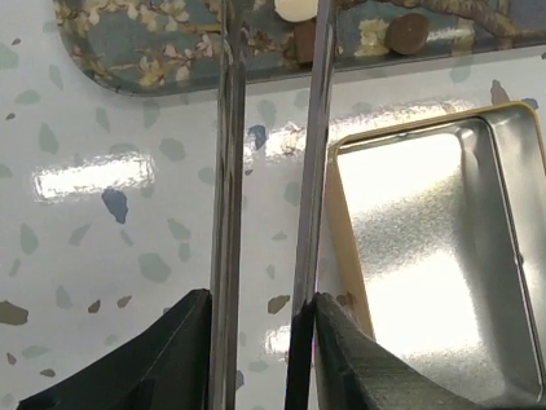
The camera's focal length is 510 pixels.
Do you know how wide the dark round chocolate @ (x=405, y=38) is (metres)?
0.024 m
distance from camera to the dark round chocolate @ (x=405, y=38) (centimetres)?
28.8 cm
